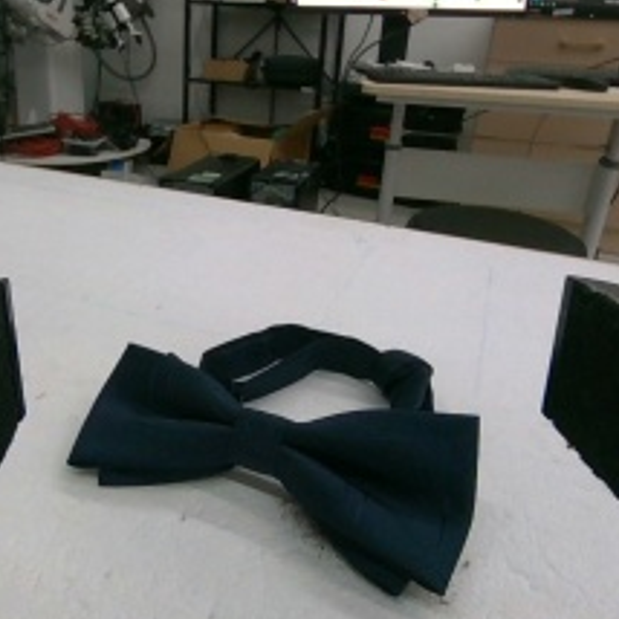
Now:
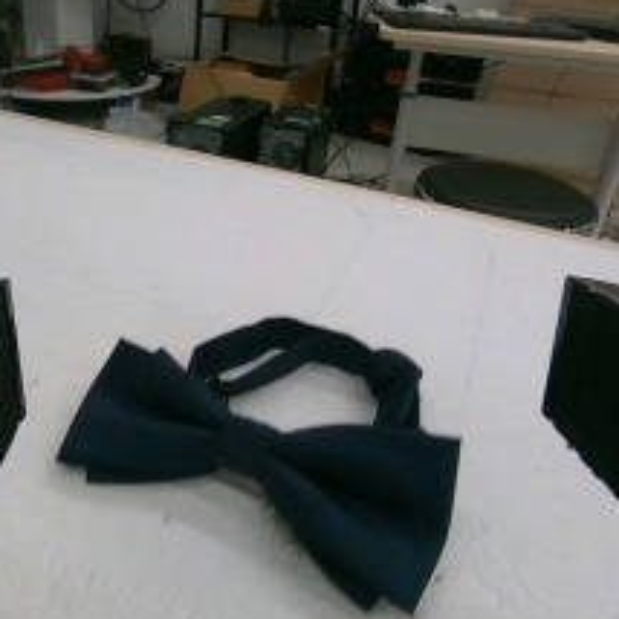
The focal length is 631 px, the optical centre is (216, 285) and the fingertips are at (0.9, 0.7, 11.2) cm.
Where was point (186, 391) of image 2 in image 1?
[198, 388]
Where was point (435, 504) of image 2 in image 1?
[458, 484]
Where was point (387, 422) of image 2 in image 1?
[404, 409]
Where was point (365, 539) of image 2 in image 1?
[390, 523]
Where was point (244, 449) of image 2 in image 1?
[260, 441]
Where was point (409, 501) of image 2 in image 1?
[431, 482]
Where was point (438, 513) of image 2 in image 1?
[461, 493]
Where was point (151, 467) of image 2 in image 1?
[164, 465]
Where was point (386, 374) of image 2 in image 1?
[396, 372]
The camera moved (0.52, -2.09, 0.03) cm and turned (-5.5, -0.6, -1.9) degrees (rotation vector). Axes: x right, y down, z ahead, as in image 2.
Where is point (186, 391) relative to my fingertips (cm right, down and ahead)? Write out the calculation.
Match in image 1: (198, 388)
Lens distortion: small
With the camera's turn undone = (198, 388) rotated by (5.5, 0.6, 1.9) degrees = (202, 326)
Disparity in y = 326 - 391 = -65 px
Pixels from centre = 326 - 285 = 41 px
Depth = (focal length * move down - pixels from centre * move ahead) / disparity = (631 * (-2.09) - 41 * 0.03) / (-65) = (-1318.79 - 1.23) / (-65) = -1320.02 / (-65) = 20.3 cm
Right of the camera = (x - centre x) * depth / focal length = (186 - 216) * 20.3 / 631 = -1.0 cm
Down from the camera = (y - centre y) * depth / focal length = (391 - 285) * 20.3 / 631 = 3.4 cm
From the fingertips = (right, down, depth) - fingertips = (-1.0, 3.4, 20.3) - (0.9, 0.7, 11.2) = (-1.9, 2.7, 9.1) cm
Between the fingers? no
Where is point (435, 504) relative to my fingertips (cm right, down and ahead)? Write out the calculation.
Match in image 1: (458, 484)
Lens distortion: small
With the camera's turn undone = (458, 484) rotated by (5.5, 0.6, 1.9) degrees = (454, 428)
Disparity in y = 428 - 504 = -76 px
Pixels from centre = 428 - 285 = 143 px
Depth = (focal length * move down - pixels from centre * move ahead) / disparity = (631 * (-2.09) - 143 * 0.03) / (-76) = (-1318.79 - 4.29) / (-76) = -1323.08 / (-76) = 17.4 cm
Right of the camera = (x - centre x) * depth / focal length = (435 - 216) * 17.4 / 631 = 6.0 cm
Down from the camera = (y - centre y) * depth / focal length = (504 - 285) * 17.4 / 631 = 6.0 cm
From the fingertips = (right, down, depth) - fingertips = (6.0, 6.0, 17.4) - (0.9, 0.7, 11.2) = (5.1, 5.3, 6.2) cm
Between the fingers? no
